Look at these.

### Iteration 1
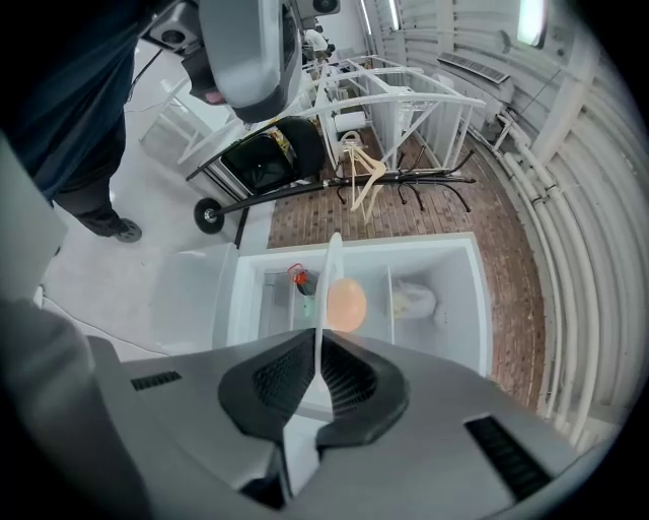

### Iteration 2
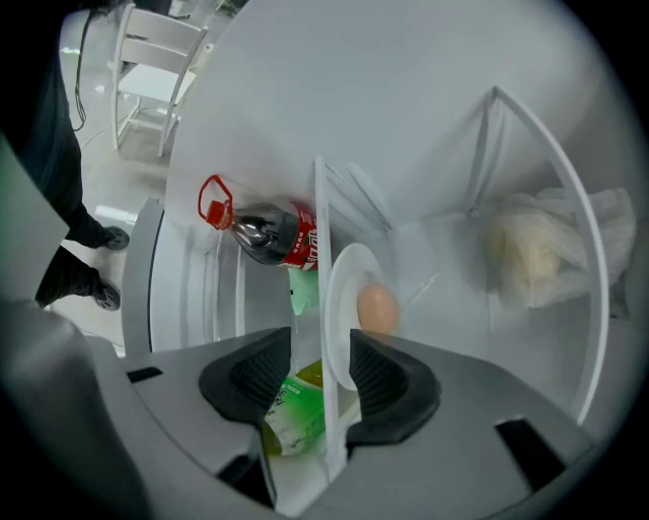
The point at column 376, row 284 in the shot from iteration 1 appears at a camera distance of 803 millimeters.
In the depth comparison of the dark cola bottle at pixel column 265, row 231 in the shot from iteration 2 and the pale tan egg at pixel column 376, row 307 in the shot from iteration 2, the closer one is the pale tan egg.
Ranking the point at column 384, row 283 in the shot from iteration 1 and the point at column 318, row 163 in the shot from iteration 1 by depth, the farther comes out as the point at column 318, row 163 in the shot from iteration 1.
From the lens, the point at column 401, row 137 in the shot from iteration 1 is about 817 millimeters away.
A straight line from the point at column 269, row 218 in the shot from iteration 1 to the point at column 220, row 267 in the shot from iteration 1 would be 964 millimeters long.
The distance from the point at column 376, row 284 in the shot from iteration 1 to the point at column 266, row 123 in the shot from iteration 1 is 1130 millimeters.
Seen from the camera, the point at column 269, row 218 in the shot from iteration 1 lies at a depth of 1352 millimeters.
